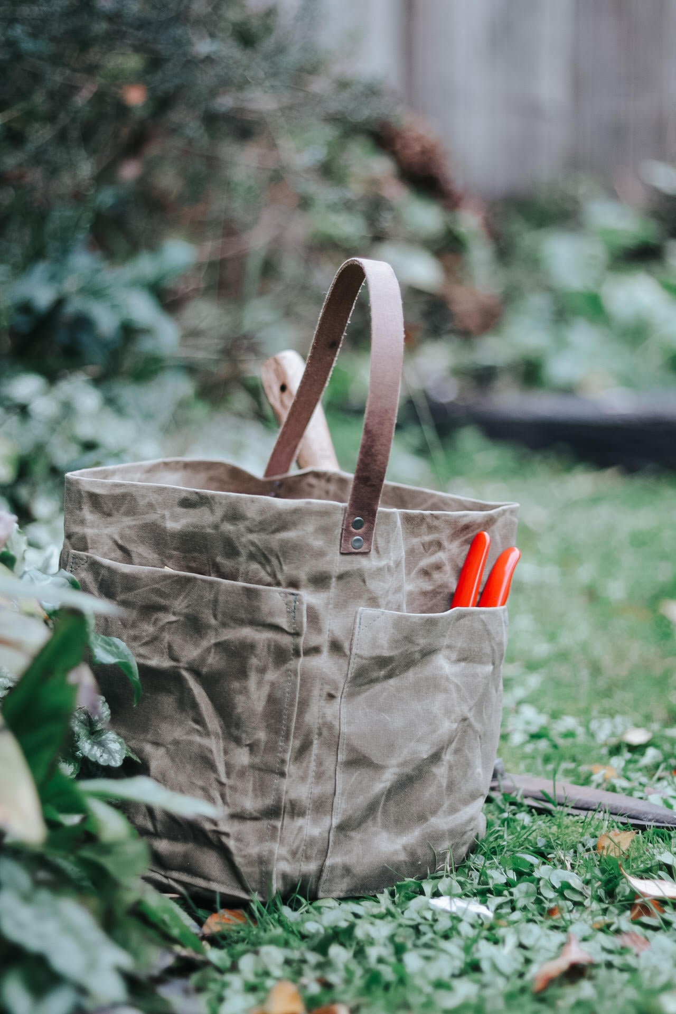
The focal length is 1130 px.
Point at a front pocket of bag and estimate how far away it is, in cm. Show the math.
Location: (206, 710)
Edge pixels: (178, 573), (245, 895)
Span in the image = √((245 − 178)² + (895 − 573)²) = 329 px
True span ≈ 21.6 cm
Distance = focal length × true span / span in the image = 1130 × 21.6 / 329 = 74.2 cm
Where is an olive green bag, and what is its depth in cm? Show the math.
Location: (301, 645)
Edge pixels: (326, 893), (337, 275)
Span in the image = √((337 − 326)² + (893 − 275)²) = 618 px
True span ≈ 40.8 cm
Distance = focal length × true span / span in the image = 1130 × 40.8 / 618 = 74.6 cm
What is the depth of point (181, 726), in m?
0.76
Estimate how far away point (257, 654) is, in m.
0.73
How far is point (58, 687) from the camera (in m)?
0.62
